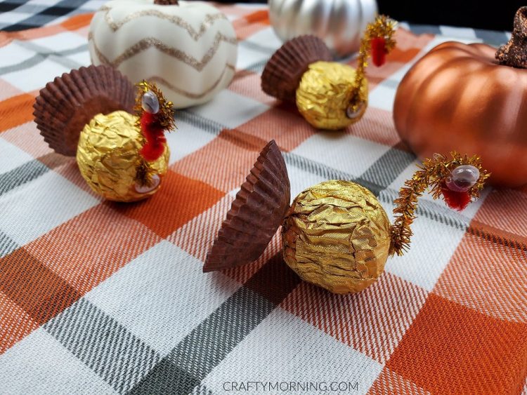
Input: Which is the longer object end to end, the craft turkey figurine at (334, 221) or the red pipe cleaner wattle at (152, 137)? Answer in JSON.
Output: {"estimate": "craft turkey figurine"}
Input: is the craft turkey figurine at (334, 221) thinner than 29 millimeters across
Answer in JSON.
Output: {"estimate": false}
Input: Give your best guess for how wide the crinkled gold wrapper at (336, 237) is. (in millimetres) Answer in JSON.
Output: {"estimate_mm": 31}
